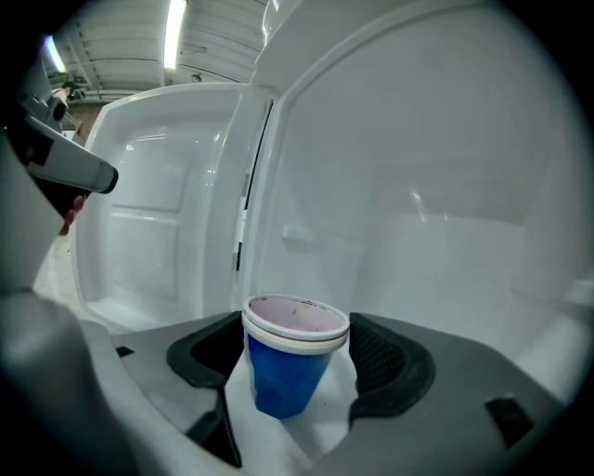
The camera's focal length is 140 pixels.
In this image, the depth of point (360, 297) is roughly 7 inches.
In camera coordinates, point (237, 166) has a depth of 5 inches.
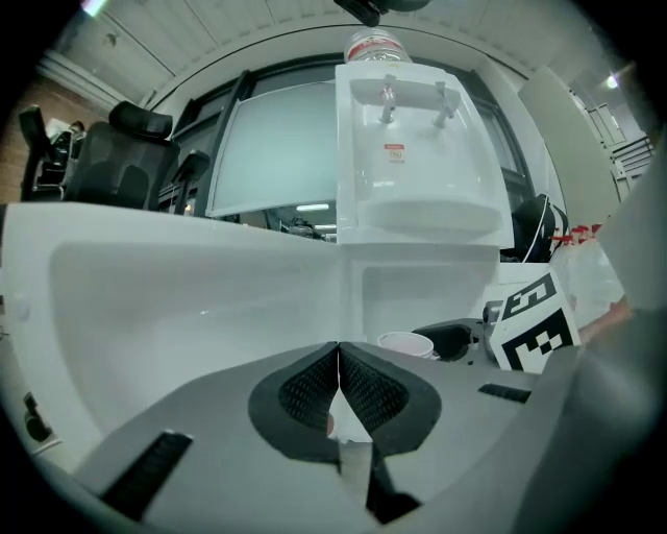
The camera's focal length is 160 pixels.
In this image, the depth of point (449, 197) is roughly 6 inches.
In camera coordinates, point (422, 265) has a depth of 9 inches.
